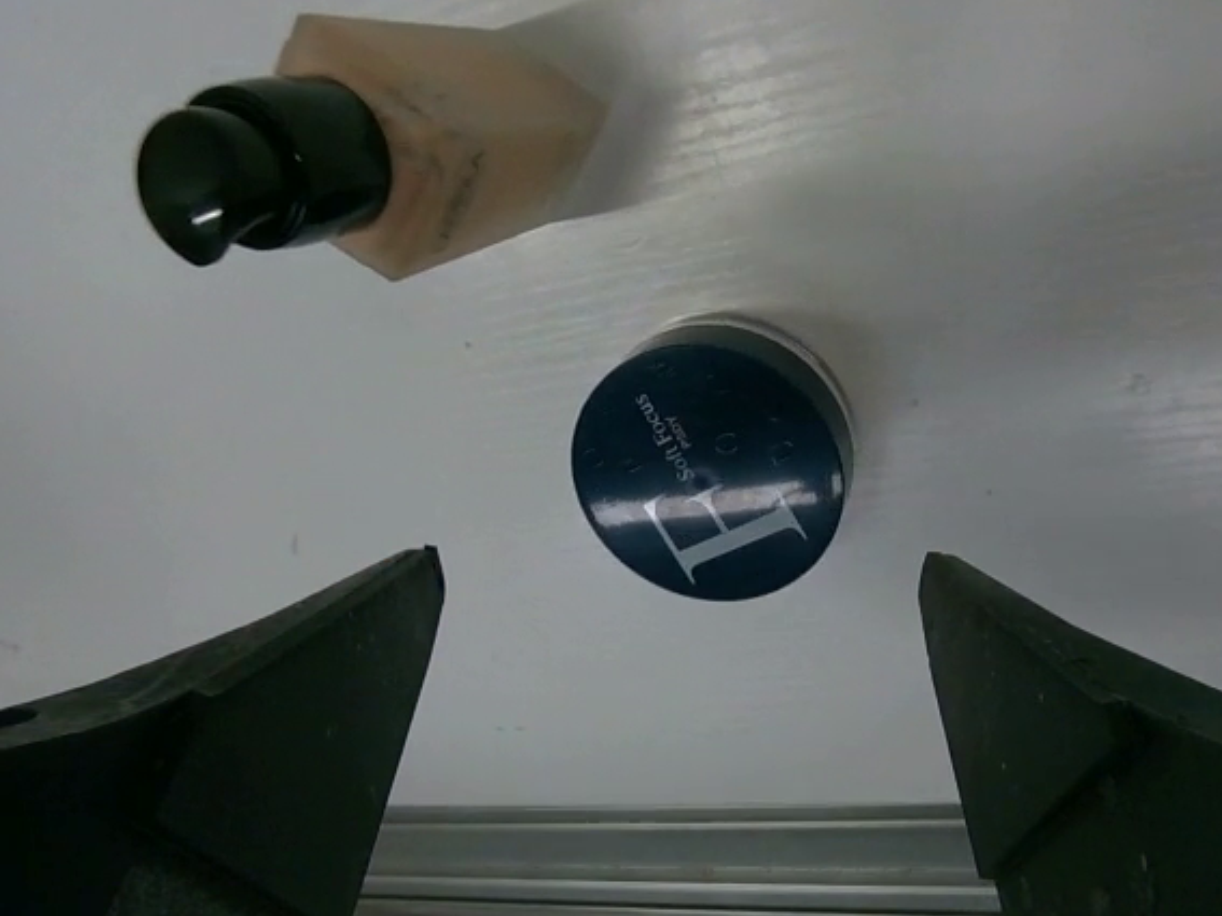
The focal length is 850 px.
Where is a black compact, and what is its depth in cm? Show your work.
Position in the image: (712, 455)
Edge pixels: (615, 555), (824, 369)
Span in pixels = sqrt((824 - 615)^2 + (555 - 369)^2) = 280 px
True span ≈ 6.5 cm
Depth = focal length * true span / span in pixels = 850 * 6.5 / 280 = 19.7 cm
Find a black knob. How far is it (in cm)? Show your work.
Position in the image: (274, 160)
Edge pixels: (141, 191), (383, 138)
Span in pixels = sqrt((383 - 141)^2 + (191 - 138)^2) = 248 px
True span ≈ 3.3 cm
Depth = focal length * true span / span in pixels = 850 * 3.3 / 248 = 11.3 cm
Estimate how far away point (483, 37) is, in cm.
17.2
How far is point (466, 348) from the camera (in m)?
0.22
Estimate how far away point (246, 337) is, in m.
0.24
